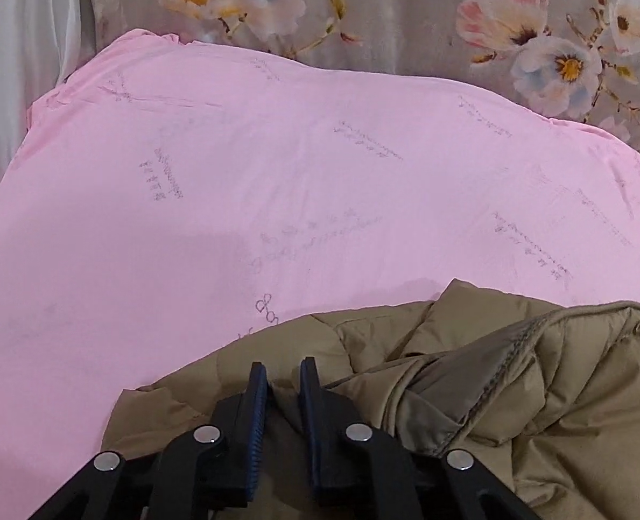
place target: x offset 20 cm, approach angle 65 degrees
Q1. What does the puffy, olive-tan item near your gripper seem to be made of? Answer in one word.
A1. Fabric

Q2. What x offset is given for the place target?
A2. 20 cm

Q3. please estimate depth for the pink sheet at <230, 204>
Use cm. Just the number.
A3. 25.2

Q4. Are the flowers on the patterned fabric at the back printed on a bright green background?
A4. No, the background is greyish.

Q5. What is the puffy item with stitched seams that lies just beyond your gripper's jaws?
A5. It looks like a padded, quilted jacket.

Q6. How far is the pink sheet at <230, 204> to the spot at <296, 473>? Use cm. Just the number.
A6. 20.8

